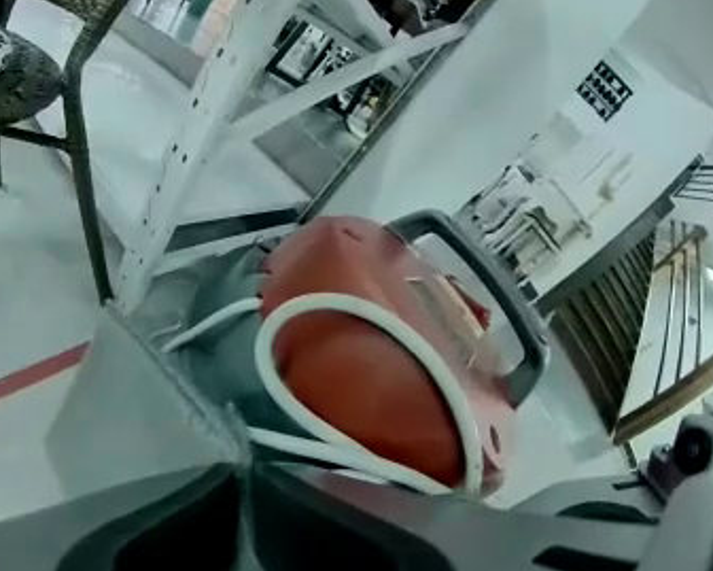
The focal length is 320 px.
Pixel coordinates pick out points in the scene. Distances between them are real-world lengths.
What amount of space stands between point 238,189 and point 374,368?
0.631 meters

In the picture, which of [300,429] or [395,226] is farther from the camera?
[395,226]

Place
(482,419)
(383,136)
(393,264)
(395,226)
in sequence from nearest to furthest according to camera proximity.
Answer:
(482,419)
(393,264)
(395,226)
(383,136)

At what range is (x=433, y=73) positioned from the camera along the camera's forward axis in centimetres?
62.8

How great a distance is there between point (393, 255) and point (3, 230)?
0.642m

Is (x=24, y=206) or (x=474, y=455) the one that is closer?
(x=474, y=455)

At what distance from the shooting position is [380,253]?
0.189m

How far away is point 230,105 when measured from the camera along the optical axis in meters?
0.294

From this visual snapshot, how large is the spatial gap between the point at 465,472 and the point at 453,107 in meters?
0.673

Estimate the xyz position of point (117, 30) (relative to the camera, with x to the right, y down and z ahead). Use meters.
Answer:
(-0.917, -1.185, 0.950)

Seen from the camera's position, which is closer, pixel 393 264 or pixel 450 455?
pixel 450 455

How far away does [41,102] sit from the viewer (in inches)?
6.17

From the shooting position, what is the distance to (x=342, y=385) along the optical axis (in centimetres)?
13.7

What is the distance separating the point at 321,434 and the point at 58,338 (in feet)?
1.528

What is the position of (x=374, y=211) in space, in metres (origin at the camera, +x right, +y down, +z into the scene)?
(0.043, -0.165, 0.741)

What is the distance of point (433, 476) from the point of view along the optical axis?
12.6 centimetres

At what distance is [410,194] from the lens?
715 millimetres

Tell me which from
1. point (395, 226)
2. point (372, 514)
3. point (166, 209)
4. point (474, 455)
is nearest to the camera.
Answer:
point (372, 514)

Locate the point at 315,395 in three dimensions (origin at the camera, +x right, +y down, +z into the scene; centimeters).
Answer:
(-1.7, 4.9, 13.9)

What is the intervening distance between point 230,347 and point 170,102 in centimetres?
92.6

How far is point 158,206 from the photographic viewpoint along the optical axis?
350 mm

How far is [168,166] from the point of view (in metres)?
0.326

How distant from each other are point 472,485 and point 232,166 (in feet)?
2.540
